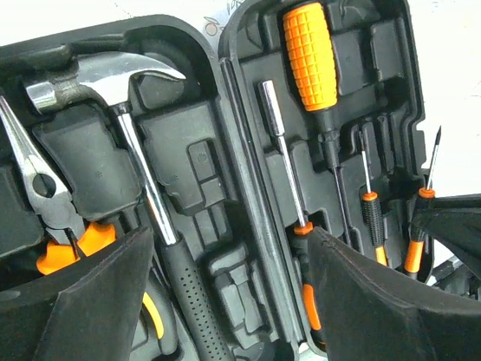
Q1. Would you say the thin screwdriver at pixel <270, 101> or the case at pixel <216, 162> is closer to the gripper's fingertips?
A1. The case

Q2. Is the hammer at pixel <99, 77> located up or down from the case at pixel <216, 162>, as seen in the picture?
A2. Up

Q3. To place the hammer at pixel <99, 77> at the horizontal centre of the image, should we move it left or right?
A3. Right

